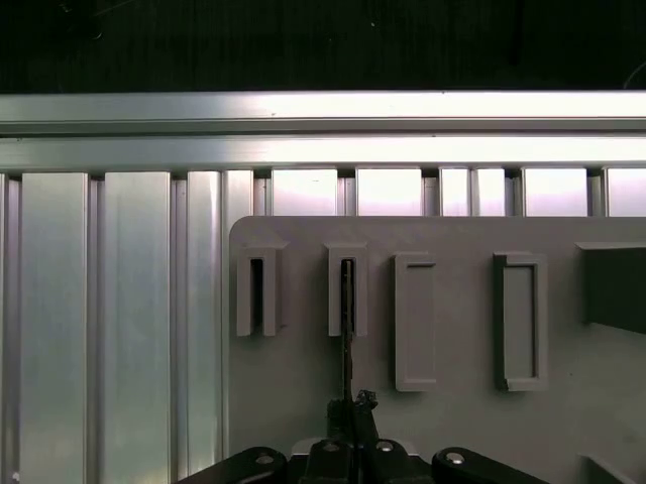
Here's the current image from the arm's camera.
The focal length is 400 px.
Compared with the spot at [524, 73], is the spot at [119, 330] farther from the camera?
Answer:
No
Need depth of the grey holder @ [293, 398] from the camera. Roughly is fine. Use a full sentence.
Answer:
From the lens, the grey holder @ [293, 398] is about 7 in away.
How far away from the viewer does the spot at [190, 438] sit? Roughly is fine. Use a full sentence.
Answer:
The camera sees the spot at [190, 438] at a depth of 7 in.
Do you think the spot at [270, 47] or the spot at [623, 323] is closer to the camera? Use a full sentence.
Answer:
For the spot at [270, 47] versus the spot at [623, 323], closer to the camera is the spot at [623, 323].
Compute the depth of the spot at [348, 32] in camera coordinates. Roughly is fine. Use a full sentence.
Answer:
The distance between the camera and the spot at [348, 32] comes out to 40 in.
